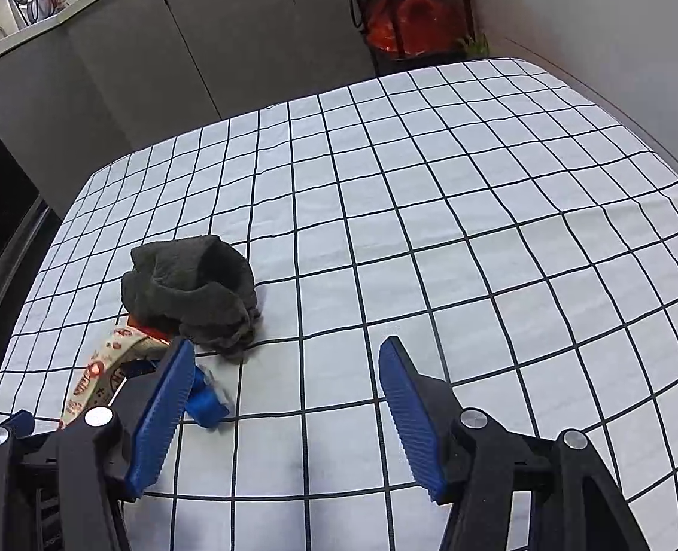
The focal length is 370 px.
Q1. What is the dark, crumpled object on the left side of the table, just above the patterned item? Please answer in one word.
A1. Cloth

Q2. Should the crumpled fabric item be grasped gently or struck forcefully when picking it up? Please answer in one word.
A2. Gently

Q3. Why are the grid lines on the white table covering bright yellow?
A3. They are black, not yellow.

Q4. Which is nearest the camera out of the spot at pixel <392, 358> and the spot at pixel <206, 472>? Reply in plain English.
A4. The spot at pixel <392, 358> is closest.

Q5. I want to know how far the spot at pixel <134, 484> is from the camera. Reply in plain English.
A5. Maybe 5.8 centimetres.

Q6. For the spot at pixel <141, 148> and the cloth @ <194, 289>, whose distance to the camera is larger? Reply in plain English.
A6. The spot at pixel <141, 148> sits farther back.

